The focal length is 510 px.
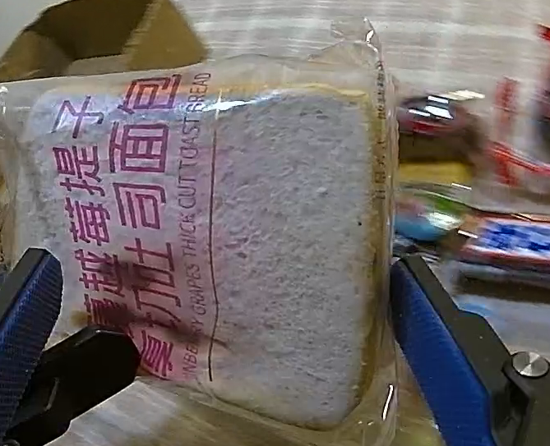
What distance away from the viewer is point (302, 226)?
103mm

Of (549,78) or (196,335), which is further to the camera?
(549,78)

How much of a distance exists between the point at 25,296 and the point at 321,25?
284mm

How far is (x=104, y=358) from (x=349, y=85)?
3.52 inches

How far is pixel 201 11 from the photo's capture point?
384mm

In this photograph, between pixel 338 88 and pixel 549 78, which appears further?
pixel 549 78

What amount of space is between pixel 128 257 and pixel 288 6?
0.28 metres

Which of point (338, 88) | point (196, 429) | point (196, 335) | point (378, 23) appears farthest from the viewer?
point (378, 23)

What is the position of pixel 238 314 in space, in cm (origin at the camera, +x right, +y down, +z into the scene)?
(-0.8, 2.0, 11.1)

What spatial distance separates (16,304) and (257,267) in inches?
1.97

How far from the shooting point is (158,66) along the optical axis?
12.27 inches

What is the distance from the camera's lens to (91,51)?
16.21 inches

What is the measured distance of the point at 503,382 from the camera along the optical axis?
0.251ft

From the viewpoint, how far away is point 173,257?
11.4cm

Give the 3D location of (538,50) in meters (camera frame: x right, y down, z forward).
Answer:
(0.150, -0.088, 0.244)

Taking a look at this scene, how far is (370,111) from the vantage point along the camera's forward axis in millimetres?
95

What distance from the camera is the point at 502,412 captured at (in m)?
0.07

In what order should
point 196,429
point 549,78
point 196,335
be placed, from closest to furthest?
point 196,335 < point 549,78 < point 196,429

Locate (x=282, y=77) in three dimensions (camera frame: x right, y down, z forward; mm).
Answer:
(2, -29, 100)

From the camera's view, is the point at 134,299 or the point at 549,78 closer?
the point at 134,299

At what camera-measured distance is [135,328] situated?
124 mm

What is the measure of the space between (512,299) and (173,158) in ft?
0.54

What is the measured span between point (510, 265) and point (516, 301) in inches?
0.84
